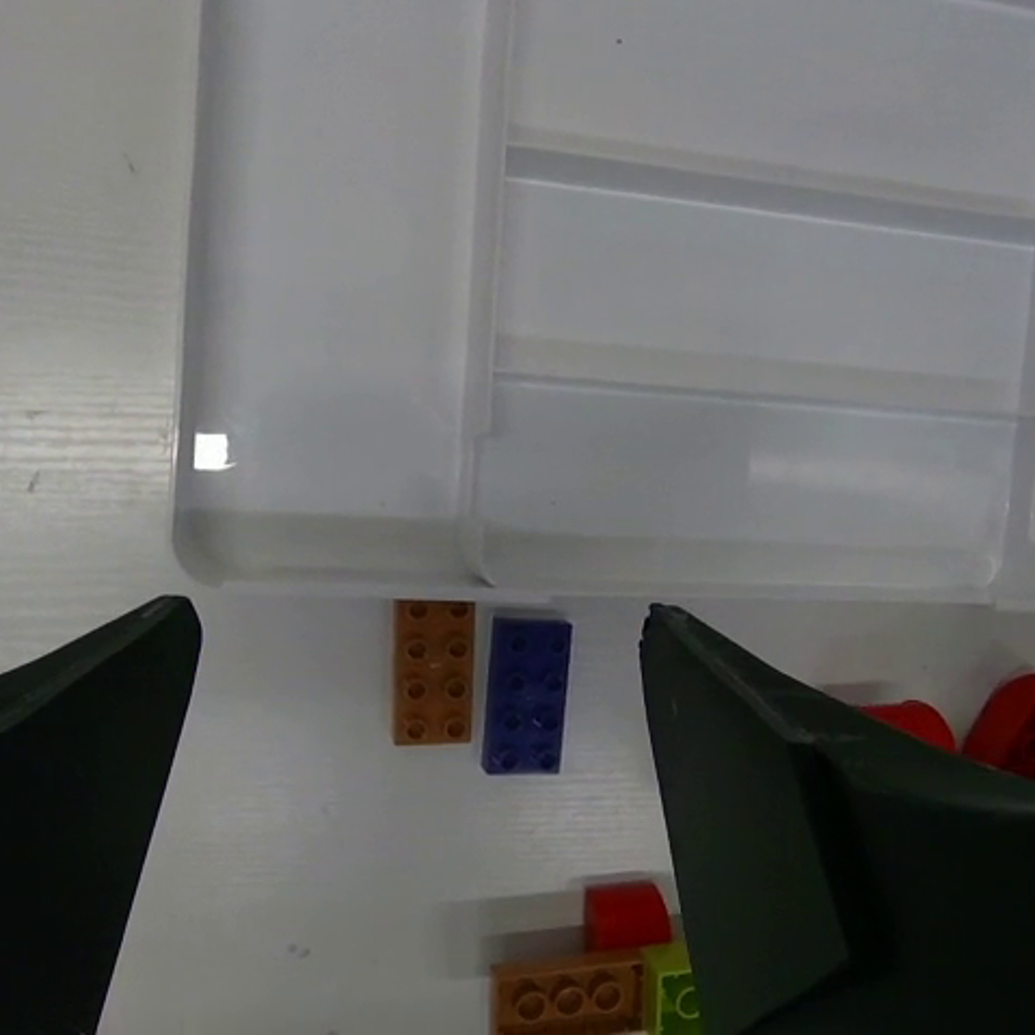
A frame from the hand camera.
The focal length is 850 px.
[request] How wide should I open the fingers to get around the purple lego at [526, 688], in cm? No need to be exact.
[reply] Probably around 3 centimetres.
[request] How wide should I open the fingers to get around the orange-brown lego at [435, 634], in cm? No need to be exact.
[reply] Probably around 3 centimetres.
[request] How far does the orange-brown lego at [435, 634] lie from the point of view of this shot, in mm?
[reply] Looks like 336 millimetres.
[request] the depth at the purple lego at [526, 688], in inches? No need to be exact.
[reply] It's roughly 14 inches from the lens.
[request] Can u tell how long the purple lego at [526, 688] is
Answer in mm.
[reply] Maybe 63 millimetres.
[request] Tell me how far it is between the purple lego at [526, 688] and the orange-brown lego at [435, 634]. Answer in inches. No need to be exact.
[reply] My estimate is 2 inches.
